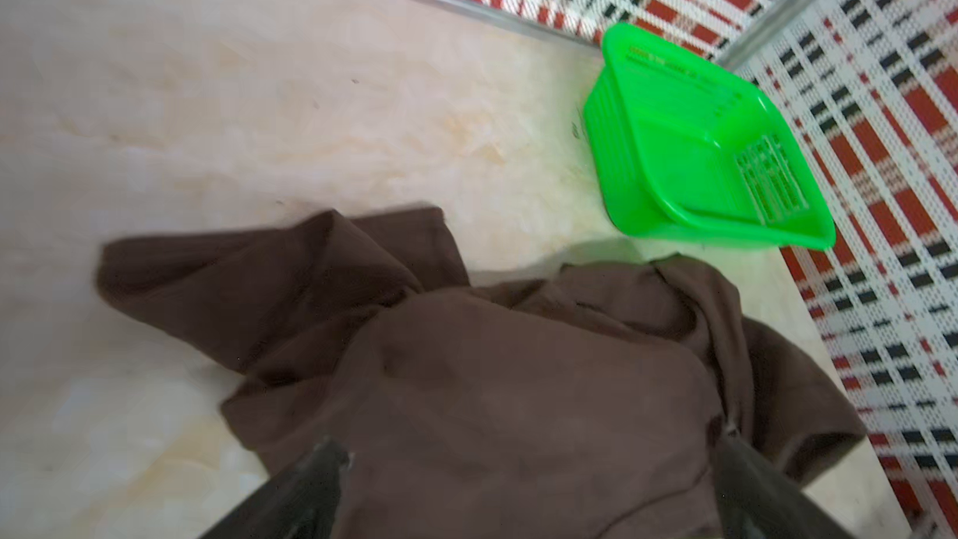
Give me the fingertip distance to the cloth at (527,408).
14.9 cm.

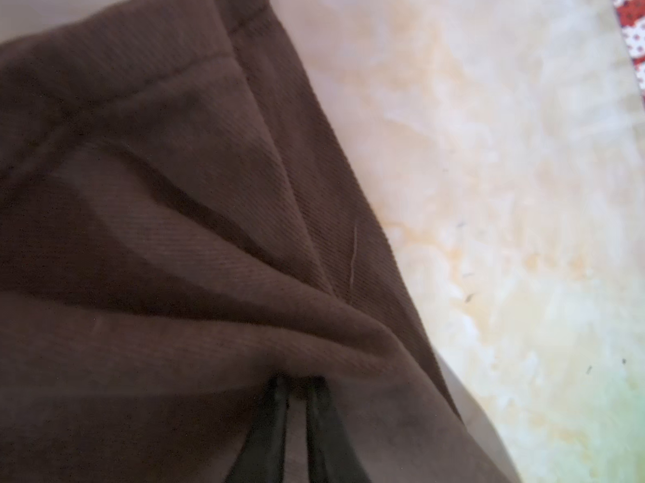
Give me the fingertip distance to the cloth at (68,137).
9.6 cm.

